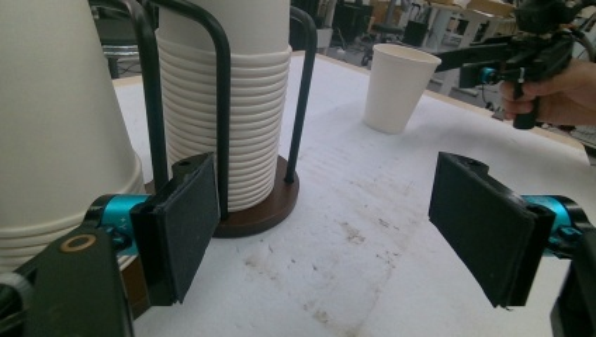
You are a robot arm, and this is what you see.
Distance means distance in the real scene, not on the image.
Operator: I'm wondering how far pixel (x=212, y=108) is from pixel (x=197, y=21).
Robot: The estimated distance from pixel (x=212, y=108) to pixel (x=197, y=21) is 1.7 in.
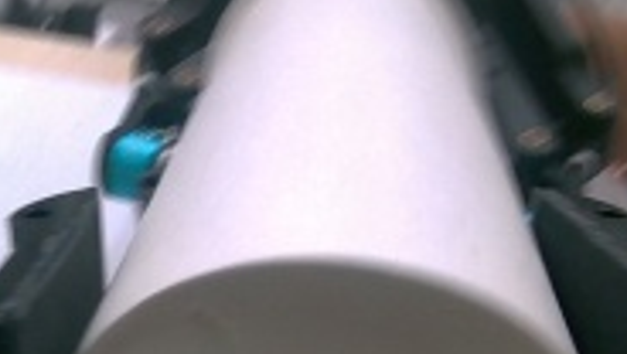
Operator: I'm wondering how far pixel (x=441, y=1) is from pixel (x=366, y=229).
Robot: The estimated distance from pixel (x=441, y=1) to pixel (x=366, y=229) is 4.7 in.
